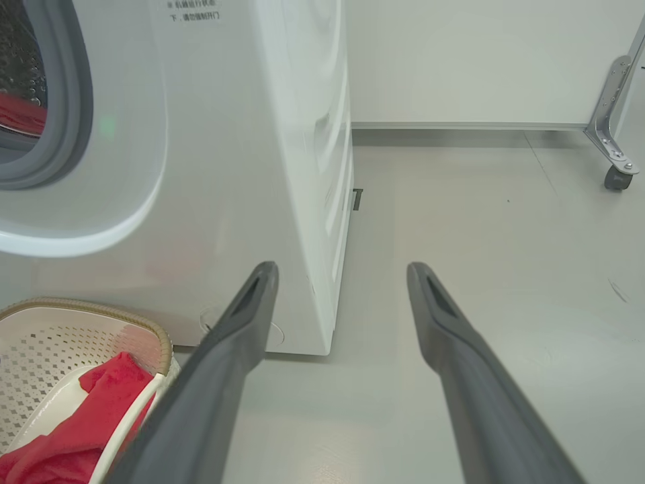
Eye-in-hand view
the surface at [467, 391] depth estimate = 0.063 m
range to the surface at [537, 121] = 0.732 m
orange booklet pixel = Not in this picture
